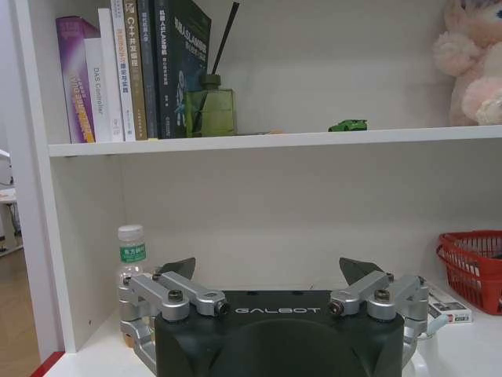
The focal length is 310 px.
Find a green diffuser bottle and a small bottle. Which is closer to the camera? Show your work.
Green diffuser bottle: pixel (209, 110), depth ≈ 56.8 cm
Small bottle: pixel (131, 236), depth ≈ 51.2 cm
Depths: 51.2 < 56.8
Closer to the camera: small bottle
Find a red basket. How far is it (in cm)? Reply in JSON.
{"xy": [467, 253], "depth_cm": 58.7}
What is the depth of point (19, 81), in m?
0.690
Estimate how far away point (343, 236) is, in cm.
72.2
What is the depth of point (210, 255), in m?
0.738
